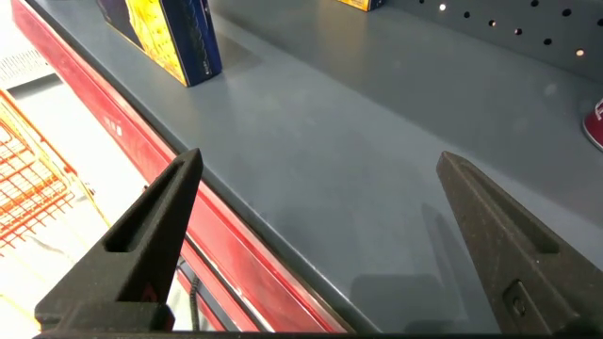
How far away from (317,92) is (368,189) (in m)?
0.096

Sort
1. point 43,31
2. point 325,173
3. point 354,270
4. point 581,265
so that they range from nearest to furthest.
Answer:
point 581,265 → point 354,270 → point 325,173 → point 43,31

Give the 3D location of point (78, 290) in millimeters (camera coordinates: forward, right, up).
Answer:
(65, -47, -26)

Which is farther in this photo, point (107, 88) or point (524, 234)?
point (107, 88)

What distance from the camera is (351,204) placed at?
0.169 metres

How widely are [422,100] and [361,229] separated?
12.4cm

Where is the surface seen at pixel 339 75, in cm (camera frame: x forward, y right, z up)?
(24.9, 3.2, 7.6)

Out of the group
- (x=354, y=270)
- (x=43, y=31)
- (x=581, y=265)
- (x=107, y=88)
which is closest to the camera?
(x=581, y=265)

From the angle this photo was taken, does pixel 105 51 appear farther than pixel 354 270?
Yes

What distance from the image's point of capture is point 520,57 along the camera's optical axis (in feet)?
0.889

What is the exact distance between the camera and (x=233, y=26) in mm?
306

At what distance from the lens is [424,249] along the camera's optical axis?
0.498 ft

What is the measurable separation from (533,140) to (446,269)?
123 mm

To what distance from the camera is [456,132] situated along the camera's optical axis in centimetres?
20.7

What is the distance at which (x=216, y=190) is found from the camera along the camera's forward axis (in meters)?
0.180

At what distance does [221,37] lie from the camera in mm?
291

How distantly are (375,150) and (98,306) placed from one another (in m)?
0.166

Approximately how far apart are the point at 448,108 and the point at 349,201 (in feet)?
0.378

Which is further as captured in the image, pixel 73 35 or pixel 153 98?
pixel 73 35

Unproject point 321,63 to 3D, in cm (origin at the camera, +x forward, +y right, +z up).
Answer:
(26.2, 1.8, 9.0)

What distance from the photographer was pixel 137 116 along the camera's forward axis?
21.0 centimetres

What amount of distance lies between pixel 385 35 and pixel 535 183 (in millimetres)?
188

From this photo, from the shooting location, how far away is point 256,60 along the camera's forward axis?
0.264 m
